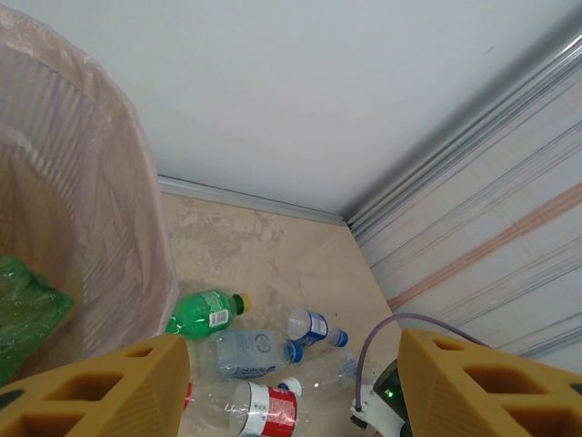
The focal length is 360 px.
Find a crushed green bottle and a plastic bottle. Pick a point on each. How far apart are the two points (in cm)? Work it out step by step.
Crushed green bottle: at (33, 309), depth ~ 20.8 cm
Plastic bottle: at (233, 354), depth ~ 45.7 cm
Offset across the image ~ 14.8 cm
Depth offset = 45.7 - 20.8 = 24.9 cm
Distance = sqrt(offset across the image**2 + depth offset**2) = sqrt(14.8**2 + 24.9**2) = 29.0 cm
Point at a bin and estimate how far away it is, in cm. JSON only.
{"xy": [71, 129], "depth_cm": 23.8}
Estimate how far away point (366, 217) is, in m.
1.04
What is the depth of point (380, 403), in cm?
50.0
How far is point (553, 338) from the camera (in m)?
0.70
